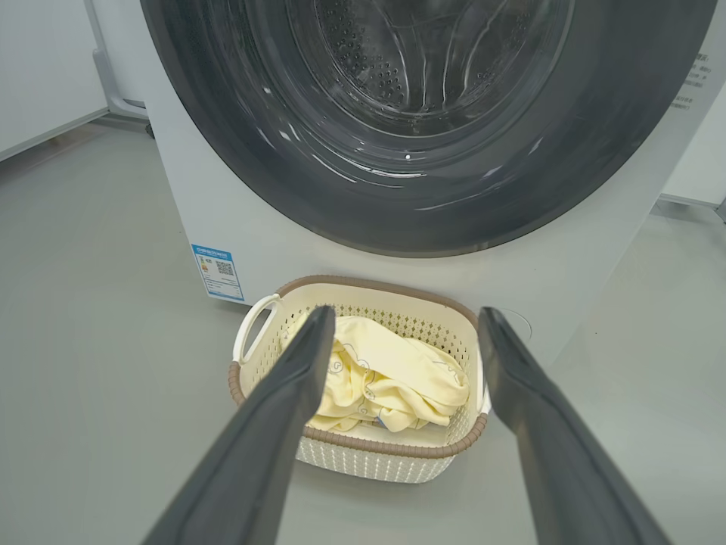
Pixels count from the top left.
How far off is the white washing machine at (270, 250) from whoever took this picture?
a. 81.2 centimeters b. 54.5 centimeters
b
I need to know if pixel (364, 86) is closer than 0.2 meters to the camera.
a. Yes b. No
b
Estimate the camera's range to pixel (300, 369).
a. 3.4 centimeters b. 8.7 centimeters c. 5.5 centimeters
b
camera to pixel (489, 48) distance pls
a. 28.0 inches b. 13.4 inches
b
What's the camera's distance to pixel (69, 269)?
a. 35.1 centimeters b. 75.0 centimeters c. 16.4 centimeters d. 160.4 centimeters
b
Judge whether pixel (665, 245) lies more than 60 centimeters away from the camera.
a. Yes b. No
a
